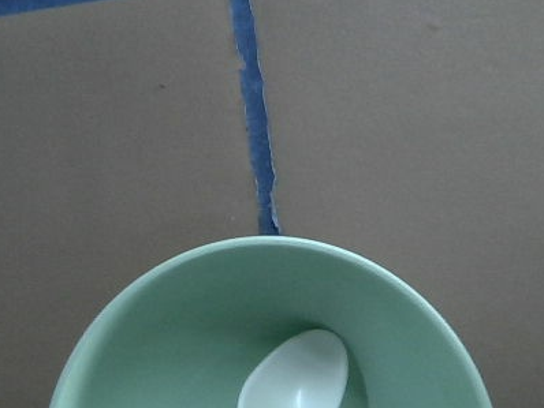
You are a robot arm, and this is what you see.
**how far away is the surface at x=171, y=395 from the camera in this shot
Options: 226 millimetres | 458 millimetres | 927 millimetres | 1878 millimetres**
226 millimetres

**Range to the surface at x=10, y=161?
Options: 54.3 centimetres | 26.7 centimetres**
26.7 centimetres

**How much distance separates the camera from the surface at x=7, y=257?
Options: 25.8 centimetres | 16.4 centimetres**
25.8 centimetres

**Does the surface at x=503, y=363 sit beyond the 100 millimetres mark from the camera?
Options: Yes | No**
Yes

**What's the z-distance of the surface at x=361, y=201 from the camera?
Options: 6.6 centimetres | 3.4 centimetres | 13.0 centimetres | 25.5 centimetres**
25.5 centimetres

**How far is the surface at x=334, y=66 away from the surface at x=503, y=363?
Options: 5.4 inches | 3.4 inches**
5.4 inches

